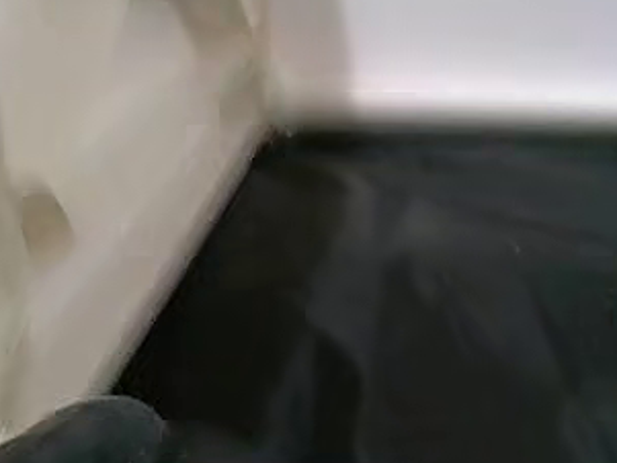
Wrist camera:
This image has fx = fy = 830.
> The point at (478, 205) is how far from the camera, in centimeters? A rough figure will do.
I'd say 44 centimeters.
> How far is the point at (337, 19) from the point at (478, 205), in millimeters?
About 178 millimeters.
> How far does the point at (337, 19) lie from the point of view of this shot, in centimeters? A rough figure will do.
Its depth is about 55 centimeters.
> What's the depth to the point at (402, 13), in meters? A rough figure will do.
About 0.55 meters from the camera.
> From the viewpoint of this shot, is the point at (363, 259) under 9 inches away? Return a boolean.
False
